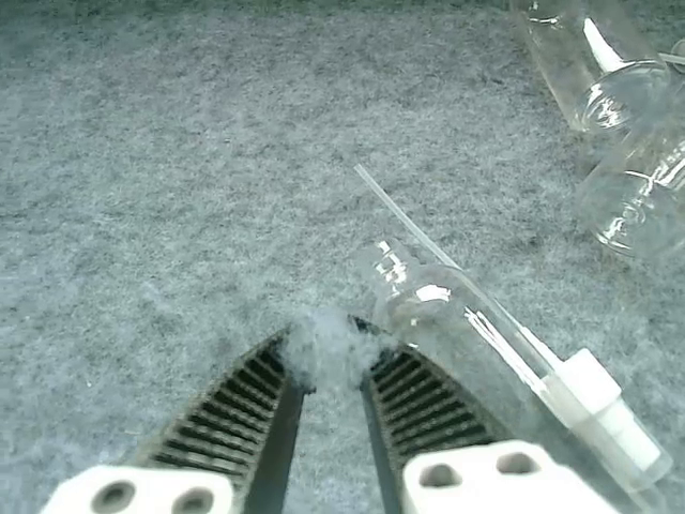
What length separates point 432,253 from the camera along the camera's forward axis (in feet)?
0.66

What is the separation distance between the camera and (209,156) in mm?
230

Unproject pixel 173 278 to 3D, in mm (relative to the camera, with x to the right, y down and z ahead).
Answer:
(-69, 9, 199)

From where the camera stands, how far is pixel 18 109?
9.82 inches

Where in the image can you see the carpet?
(162, 162)

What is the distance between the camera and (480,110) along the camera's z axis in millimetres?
240

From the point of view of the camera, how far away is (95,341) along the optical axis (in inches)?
7.39

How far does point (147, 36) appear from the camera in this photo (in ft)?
0.90

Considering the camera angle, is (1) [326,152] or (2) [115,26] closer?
(1) [326,152]

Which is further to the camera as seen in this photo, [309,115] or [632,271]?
[309,115]

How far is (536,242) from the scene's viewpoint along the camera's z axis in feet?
0.67

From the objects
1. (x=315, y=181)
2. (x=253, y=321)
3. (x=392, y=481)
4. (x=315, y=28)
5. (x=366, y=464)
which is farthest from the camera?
(x=315, y=28)

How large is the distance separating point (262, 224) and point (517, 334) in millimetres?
113

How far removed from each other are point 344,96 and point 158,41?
0.371 ft

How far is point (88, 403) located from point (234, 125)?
0.14 metres

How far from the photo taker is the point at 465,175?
8.71 inches

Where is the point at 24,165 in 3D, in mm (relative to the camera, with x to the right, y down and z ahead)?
(-152, -43, 231)

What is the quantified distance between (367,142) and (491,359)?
114 mm
